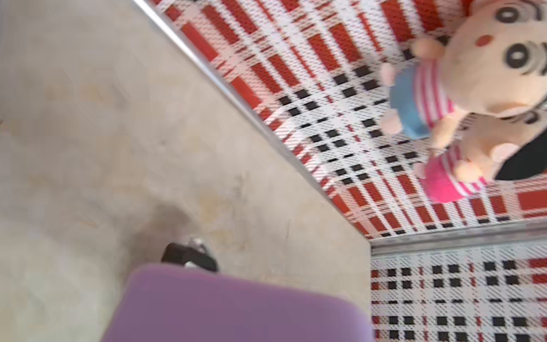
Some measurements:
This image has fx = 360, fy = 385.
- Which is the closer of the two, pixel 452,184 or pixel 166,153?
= pixel 166,153
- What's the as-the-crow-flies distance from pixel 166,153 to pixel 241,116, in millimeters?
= 183
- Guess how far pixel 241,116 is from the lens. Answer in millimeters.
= 587
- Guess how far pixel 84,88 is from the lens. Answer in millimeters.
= 357
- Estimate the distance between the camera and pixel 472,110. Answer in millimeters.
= 454
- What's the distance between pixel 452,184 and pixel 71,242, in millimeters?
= 515
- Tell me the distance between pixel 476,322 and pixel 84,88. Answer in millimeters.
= 858
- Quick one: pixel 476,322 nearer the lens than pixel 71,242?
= no
